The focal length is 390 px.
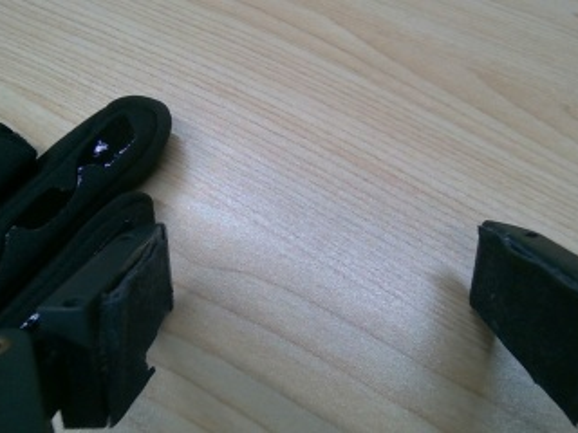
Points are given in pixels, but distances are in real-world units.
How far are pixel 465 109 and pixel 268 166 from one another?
0.07 meters

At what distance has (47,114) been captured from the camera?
0.14 metres

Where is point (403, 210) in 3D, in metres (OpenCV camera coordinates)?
(0.034, -0.002, 0.118)

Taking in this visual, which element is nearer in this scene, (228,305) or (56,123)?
(228,305)

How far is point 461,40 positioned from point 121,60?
133mm

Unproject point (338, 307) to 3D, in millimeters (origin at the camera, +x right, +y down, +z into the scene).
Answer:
(13, 24, 104)

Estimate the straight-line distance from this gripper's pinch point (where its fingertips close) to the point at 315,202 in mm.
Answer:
13

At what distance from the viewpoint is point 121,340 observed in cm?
6.4

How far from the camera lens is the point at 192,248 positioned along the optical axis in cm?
11.2

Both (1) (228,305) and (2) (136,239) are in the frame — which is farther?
(1) (228,305)

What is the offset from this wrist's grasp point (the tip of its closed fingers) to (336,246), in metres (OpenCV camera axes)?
(0.006, 0.002, 0.000)

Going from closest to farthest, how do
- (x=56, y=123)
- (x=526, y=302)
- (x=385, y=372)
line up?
(x=526, y=302), (x=385, y=372), (x=56, y=123)

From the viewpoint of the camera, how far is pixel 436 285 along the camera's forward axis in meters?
0.11

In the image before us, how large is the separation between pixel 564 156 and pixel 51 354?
15.0 centimetres

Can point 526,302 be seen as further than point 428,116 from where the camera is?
No

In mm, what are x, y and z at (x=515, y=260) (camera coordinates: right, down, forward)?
(43, 8, 75)

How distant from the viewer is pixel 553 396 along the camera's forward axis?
0.225 ft

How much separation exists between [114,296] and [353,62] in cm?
12.4

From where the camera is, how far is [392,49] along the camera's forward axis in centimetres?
15.3

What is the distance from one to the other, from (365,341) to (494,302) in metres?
0.03

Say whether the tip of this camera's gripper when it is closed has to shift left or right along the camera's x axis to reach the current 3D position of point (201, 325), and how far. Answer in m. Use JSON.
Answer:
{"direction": "left", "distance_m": 0.031}

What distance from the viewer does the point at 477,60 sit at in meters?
0.15

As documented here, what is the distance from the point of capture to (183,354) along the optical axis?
9.7 centimetres

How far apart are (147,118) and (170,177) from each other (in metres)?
0.02

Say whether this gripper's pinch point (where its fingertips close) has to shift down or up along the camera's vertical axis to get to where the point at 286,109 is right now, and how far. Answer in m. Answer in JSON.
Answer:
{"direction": "up", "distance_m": 0.044}

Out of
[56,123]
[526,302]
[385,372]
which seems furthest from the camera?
[56,123]

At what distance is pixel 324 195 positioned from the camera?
120 millimetres
